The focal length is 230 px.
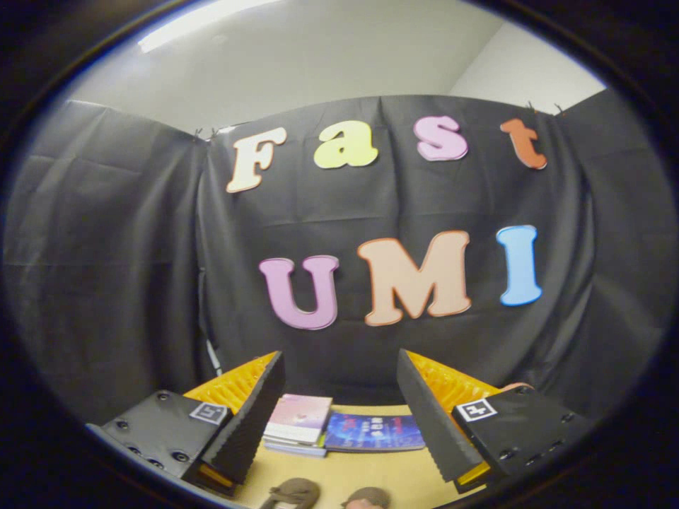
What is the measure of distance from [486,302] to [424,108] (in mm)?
879

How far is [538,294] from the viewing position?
0.604 meters

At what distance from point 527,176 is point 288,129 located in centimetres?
98.9

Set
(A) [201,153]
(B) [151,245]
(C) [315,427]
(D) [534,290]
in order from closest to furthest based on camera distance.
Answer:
(C) [315,427]
(D) [534,290]
(B) [151,245]
(A) [201,153]

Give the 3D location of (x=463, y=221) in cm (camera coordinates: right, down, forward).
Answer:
(40.8, -12.9, 68.4)

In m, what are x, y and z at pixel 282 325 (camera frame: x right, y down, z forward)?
(-0.223, 0.313, 0.840)

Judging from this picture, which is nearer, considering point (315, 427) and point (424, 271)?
point (315, 427)

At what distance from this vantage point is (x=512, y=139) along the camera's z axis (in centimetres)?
63.1

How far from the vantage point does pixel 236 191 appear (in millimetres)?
870

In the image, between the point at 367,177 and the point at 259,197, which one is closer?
the point at 367,177

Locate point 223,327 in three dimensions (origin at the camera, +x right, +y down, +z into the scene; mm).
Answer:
(-510, 360, 879)

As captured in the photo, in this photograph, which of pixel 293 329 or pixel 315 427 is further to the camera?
pixel 293 329

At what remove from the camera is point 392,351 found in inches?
28.97

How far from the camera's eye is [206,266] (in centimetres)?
88.6

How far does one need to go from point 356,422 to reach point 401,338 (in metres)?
0.362

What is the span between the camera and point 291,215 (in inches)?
32.14

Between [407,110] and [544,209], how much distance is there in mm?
692

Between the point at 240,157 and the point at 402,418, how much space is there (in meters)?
1.259

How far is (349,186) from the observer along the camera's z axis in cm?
76.8

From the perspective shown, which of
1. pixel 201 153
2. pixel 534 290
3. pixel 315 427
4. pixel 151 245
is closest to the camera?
pixel 315 427

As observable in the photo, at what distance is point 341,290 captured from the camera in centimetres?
77.5

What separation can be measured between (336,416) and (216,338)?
0.677 meters

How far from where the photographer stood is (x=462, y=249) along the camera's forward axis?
680 mm
